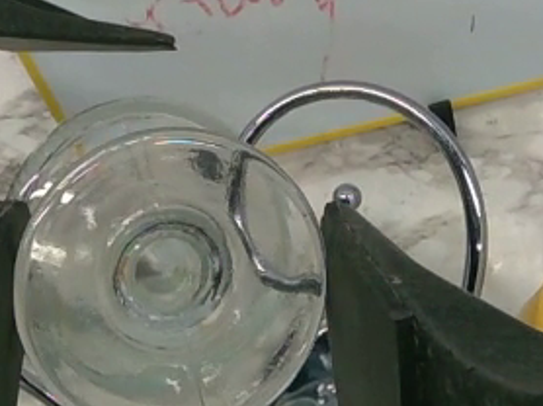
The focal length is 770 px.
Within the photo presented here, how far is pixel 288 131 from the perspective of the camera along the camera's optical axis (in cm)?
47.0

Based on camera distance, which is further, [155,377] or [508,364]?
[155,377]

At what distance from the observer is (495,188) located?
48.6cm

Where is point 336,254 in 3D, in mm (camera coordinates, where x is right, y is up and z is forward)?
(10, -8, 126)

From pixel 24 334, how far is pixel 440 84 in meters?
0.357

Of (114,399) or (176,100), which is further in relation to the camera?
(176,100)

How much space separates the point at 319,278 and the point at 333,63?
0.291 meters

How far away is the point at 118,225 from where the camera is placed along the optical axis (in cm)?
15.7

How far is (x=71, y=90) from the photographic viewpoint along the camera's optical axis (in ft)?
1.419

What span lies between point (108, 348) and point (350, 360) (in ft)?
0.189

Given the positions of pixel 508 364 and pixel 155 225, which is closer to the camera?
pixel 508 364

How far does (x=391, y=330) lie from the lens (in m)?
0.089

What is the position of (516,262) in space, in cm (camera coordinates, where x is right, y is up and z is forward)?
(14.7, -3.5, 48.1)

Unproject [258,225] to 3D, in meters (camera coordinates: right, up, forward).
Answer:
(-0.003, -0.004, 0.163)

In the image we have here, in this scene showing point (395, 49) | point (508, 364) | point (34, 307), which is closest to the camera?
point (508, 364)

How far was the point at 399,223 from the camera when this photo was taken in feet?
1.614

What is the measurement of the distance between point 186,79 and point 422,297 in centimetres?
35.5

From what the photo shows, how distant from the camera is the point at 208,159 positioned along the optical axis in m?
0.165

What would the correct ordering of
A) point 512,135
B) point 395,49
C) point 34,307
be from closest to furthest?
1. point 34,307
2. point 395,49
3. point 512,135

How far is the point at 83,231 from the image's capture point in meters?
0.154

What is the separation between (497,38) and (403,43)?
5.3 cm

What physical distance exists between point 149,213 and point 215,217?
0.046ft

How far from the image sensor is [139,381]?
0.155m
